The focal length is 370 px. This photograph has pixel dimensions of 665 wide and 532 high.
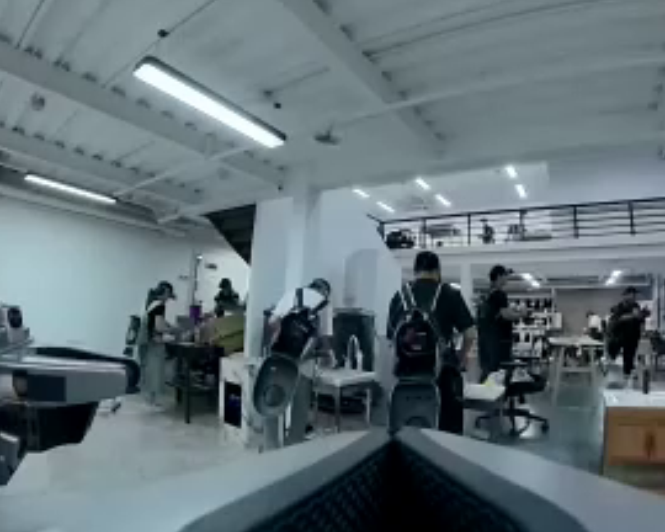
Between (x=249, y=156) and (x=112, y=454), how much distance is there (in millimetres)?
3245

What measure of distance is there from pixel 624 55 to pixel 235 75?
8.659 ft

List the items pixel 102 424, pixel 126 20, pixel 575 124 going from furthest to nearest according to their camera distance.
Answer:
pixel 102 424
pixel 575 124
pixel 126 20

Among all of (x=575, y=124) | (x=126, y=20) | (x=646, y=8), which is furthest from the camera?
(x=575, y=124)

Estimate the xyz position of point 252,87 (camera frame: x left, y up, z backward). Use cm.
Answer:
(63.3, 133.6, -266.1)

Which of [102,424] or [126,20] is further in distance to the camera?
[102,424]

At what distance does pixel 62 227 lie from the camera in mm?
5023

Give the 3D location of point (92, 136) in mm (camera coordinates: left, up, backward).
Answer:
(2628, 1355, -3657)

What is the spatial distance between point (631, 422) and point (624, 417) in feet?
0.195

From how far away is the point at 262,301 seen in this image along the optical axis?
463.9cm

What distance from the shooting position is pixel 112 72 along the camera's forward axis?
2.500m

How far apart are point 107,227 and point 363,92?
15.868ft

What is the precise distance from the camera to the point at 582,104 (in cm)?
227.9

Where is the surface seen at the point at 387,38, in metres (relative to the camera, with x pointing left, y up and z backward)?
(-0.295, 1.374, -2.001)

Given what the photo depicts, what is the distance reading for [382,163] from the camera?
11.694ft

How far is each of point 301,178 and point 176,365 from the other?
300.4 centimetres

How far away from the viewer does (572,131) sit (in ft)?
8.183

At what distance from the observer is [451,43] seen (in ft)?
6.396

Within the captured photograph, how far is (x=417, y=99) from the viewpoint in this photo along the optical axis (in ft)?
7.366

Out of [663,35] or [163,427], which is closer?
[663,35]

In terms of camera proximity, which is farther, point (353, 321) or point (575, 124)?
point (353, 321)

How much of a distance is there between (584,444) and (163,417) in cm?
444.6

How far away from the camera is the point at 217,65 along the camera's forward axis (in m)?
2.417
